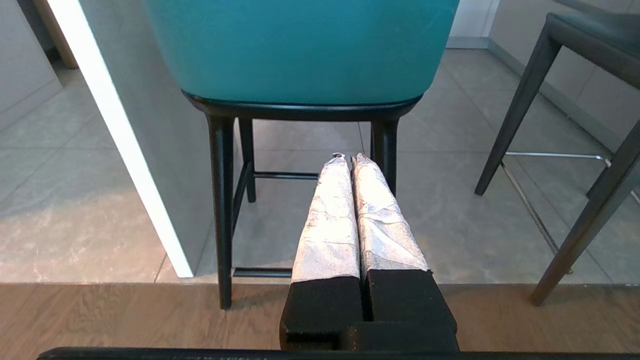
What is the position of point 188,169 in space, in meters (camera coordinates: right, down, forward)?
(-0.320, -0.035, 0.789)

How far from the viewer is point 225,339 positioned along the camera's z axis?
725mm

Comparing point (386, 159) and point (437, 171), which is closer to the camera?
point (386, 159)

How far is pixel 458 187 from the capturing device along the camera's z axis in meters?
1.129

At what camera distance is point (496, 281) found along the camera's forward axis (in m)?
0.847

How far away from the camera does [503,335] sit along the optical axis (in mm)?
742

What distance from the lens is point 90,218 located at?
3.243 ft

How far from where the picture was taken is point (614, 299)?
812 millimetres

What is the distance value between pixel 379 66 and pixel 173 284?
0.745 meters

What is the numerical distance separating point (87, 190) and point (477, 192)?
1315 mm

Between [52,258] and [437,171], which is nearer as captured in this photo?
[52,258]

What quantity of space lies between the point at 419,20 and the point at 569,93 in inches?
60.20

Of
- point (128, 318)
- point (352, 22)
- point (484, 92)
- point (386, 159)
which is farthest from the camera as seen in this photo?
point (484, 92)

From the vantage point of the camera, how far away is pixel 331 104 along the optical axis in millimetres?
424

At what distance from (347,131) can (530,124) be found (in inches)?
33.07

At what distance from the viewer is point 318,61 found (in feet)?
1.219

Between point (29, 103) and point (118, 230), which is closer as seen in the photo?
point (118, 230)

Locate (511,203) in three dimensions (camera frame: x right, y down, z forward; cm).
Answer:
(63.4, 6.7, 107.2)

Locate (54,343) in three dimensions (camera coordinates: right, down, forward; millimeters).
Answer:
(-595, 357, 719)

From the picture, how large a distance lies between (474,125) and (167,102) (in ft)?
4.193

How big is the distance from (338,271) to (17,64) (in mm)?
1979

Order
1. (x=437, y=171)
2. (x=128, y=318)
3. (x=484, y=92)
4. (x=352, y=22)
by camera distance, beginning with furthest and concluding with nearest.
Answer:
(x=484, y=92) > (x=437, y=171) > (x=128, y=318) > (x=352, y=22)

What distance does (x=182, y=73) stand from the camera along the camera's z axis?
40.3cm
